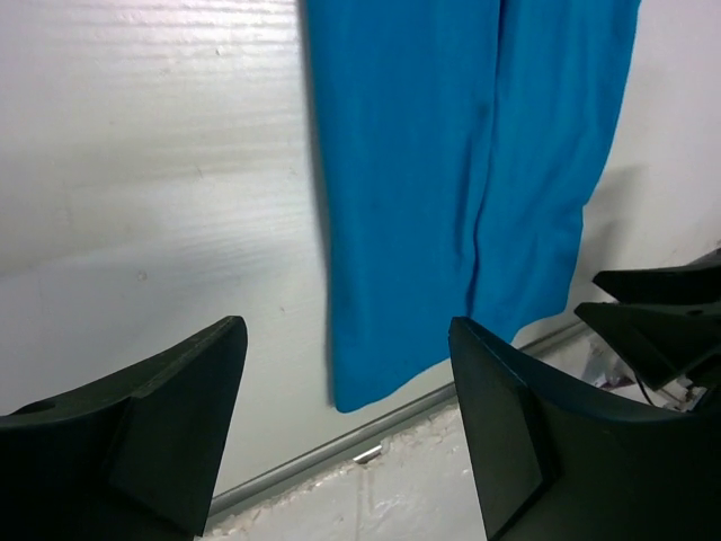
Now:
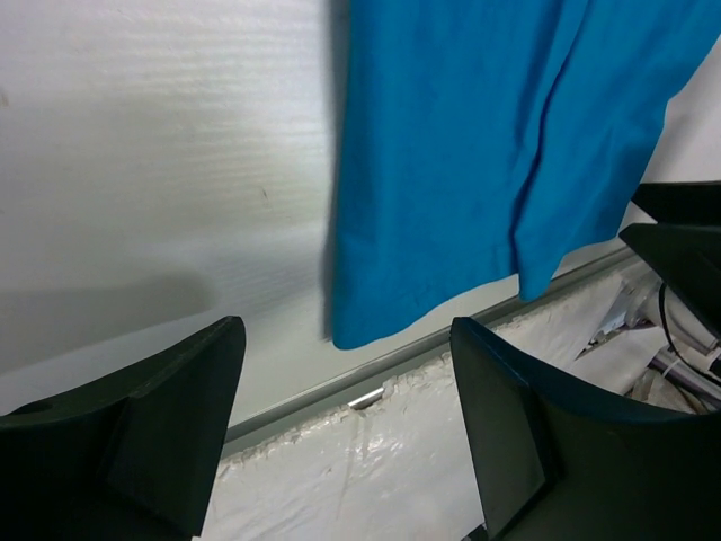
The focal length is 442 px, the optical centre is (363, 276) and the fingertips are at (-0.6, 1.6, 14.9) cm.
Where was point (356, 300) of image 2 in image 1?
[349, 375]
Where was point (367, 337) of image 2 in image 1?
[362, 401]
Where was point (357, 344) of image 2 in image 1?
[354, 407]
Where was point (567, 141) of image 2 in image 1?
[500, 247]
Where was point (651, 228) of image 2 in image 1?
[598, 306]
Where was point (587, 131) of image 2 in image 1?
[515, 238]
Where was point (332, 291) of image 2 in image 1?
[332, 367]
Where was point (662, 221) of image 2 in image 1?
[621, 301]
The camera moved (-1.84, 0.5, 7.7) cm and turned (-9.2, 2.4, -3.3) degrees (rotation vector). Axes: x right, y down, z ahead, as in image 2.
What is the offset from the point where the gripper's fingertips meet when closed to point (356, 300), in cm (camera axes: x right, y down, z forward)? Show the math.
In image 1: (349, 375)
Lens distortion: small
Without the rotation = (349, 375) rotated by (9.2, -2.4, 3.3) degrees = (327, 301)
Parallax in x = 327 - 356 = -29 px
Pixels from centre = 327 - 363 = -36 px
Depth = (focal length · move right - pixels from centre · move ahead) / parallax = (442 · (-1.84) - (-36) · 7.7) / (-29) = (-813.28 - (-277.2)) / (-29) = -536.08 / (-29) = 18.5 cm
Right of the camera = (x - centre x) · depth / focal length = (356 - 363) · 18.5 / 442 = -0.3 cm
Down from the camera = (y - centre y) · depth / focal length = (300 - 276) · 18.5 / 442 = 1.0 cm
Offset = (right, down, depth) - fingertips = (-0.3, 1.0, 18.5) - (-0.6, 1.6, 14.9) = (0.3, -0.6, 3.6) cm
If I closed now, would that point be between the fingertips? no
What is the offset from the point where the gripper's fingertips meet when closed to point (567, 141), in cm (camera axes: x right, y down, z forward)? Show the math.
In image 1: (500, 247)
Lens distortion: small
Without the rotation = (500, 247) rotated by (9.2, -2.4, 3.3) degrees = (486, 183)
Parallax in x = 486 - 567 = -81 px
Pixels from centre = 486 - 363 = 123 px
Depth = (focal length · move right - pixels from centre · move ahead) / parallax = (442 · (-1.84) - 123 · 7.7) / (-81) = (-813.28 - 947.1) / (-81) = -1760.38 / (-81) = 21.7 cm
Right of the camera = (x - centre x) · depth / focal length = (567 - 363) · 21.7 / 442 = 10.0 cm
Down from the camera = (y - centre y) · depth / focal length = (141 - 276) · 21.7 / 442 = -6.6 cm
Offset = (right, down, depth) - fingertips = (10.0, -6.6, 21.7) - (-0.6, 1.6, 14.9) = (10.6, -8.2, 6.8) cm
If I closed now, would that point be between the fingertips? no
